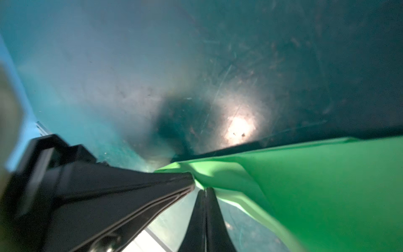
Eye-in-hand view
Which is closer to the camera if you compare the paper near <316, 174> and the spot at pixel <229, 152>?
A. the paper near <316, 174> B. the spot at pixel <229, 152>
A. the paper near <316, 174>
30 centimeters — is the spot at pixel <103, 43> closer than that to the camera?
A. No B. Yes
B. Yes
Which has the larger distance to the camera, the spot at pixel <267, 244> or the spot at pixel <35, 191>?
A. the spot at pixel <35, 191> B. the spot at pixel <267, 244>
B. the spot at pixel <267, 244>
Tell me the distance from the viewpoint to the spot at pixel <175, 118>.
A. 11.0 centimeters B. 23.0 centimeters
A. 11.0 centimeters
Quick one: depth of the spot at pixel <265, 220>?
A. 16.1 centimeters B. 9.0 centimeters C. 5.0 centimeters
B. 9.0 centimeters
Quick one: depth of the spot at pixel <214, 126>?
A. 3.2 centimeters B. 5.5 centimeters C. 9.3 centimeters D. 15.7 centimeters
C. 9.3 centimeters
